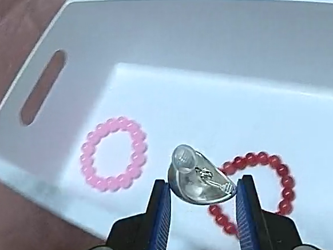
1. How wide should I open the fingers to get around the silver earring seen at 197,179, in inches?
0.9 in.
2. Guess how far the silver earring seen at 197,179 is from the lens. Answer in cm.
11.9 cm.
